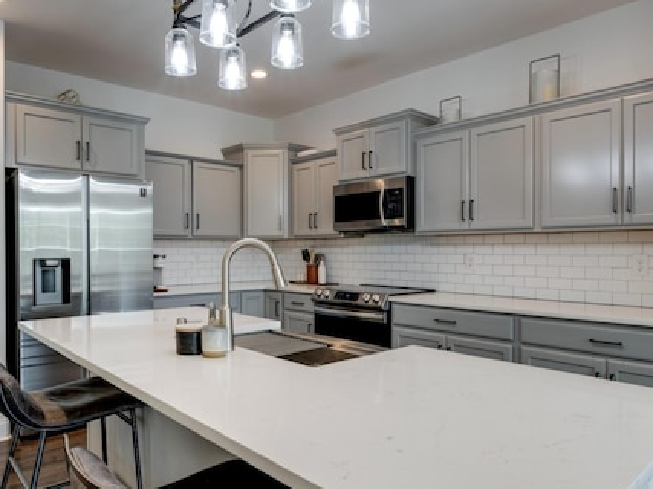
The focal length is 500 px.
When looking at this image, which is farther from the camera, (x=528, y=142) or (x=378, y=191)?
(x=378, y=191)

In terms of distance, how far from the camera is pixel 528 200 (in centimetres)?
335

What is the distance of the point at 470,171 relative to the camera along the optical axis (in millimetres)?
3626

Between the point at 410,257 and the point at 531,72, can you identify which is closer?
the point at 531,72

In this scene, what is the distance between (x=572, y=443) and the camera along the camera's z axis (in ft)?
3.25

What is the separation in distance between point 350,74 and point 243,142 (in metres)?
1.42

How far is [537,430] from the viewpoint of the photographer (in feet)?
3.48

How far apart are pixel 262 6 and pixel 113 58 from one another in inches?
56.0

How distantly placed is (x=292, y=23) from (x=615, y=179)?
211cm

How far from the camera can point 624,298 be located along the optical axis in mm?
3213

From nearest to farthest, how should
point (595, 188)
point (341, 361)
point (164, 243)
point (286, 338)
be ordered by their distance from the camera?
point (341, 361) → point (286, 338) → point (595, 188) → point (164, 243)

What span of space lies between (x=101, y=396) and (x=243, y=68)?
4.96 feet

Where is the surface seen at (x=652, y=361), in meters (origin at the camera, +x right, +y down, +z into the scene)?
(1.58, 0.57, 2.58)

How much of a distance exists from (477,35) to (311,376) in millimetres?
3054

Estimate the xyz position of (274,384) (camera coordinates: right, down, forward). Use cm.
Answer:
(-14, 38, 135)

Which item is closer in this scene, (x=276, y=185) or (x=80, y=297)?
(x=80, y=297)

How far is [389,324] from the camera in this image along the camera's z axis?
3665 mm

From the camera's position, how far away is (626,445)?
992mm

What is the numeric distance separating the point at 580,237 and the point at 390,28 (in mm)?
1867

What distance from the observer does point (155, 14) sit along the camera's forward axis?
10.2 feet

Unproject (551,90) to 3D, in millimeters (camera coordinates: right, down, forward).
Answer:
(1428, -984, 3338)

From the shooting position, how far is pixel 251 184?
4.91m

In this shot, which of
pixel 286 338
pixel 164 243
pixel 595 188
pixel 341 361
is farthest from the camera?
pixel 164 243
